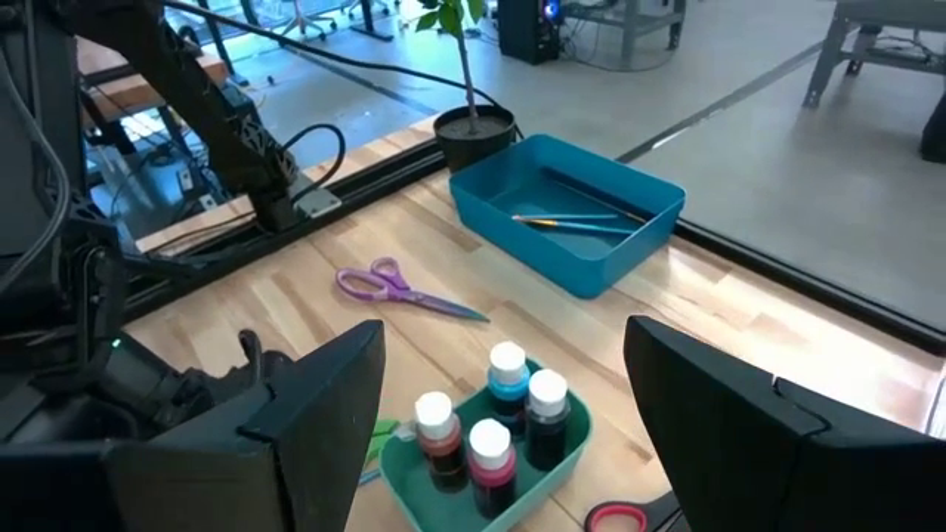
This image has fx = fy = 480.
(1) Guess how far the small teal tub at (543, 178) is from the lens. Answer in millimetres. Format: JSON
Solution: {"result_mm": 742}
(2) Looking at the picture, what's the actual width of the small teal tub at (543, 178) (millimetres)? Format: JSON
Solution: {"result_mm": 274}
